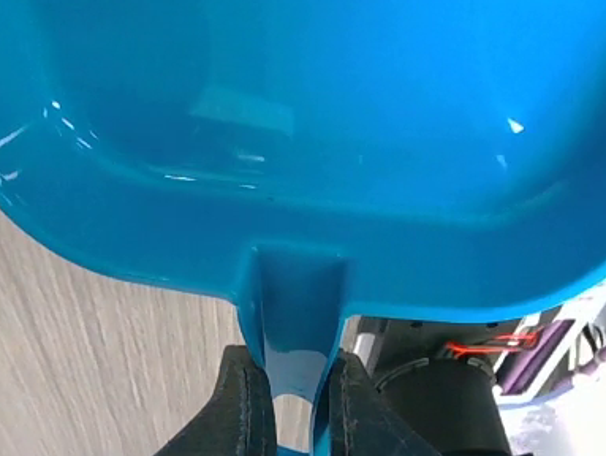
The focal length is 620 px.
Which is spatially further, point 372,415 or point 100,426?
point 100,426

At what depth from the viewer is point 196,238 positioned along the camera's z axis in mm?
126

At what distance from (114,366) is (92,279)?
0.231 ft

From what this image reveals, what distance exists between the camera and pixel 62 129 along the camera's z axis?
0.132 m

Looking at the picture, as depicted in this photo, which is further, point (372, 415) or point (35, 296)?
point (35, 296)

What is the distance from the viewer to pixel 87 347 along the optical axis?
31.5 cm

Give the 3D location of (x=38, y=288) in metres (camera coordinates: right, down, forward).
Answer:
(-0.119, 0.028, 0.281)

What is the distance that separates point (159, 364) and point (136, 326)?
0.035 m

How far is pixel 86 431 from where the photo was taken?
1.222ft

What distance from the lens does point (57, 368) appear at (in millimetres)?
325

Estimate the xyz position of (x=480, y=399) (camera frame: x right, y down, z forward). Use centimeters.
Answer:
(9.0, 8.7, 30.7)

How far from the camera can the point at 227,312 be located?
304mm

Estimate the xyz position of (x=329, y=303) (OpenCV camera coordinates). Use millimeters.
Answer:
(5, 15, 123)

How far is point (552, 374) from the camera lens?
368 millimetres

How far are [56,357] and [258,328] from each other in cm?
23.0

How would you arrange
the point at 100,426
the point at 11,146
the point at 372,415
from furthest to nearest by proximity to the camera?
the point at 100,426
the point at 11,146
the point at 372,415

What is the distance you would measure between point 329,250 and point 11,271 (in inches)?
8.01

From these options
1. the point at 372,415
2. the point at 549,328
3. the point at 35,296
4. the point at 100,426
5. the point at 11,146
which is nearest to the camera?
the point at 372,415

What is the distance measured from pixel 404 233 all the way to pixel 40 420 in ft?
1.038

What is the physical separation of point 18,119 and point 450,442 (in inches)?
9.46

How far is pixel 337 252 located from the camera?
11.8 cm

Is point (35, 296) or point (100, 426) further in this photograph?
point (100, 426)

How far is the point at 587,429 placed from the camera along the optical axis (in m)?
0.427
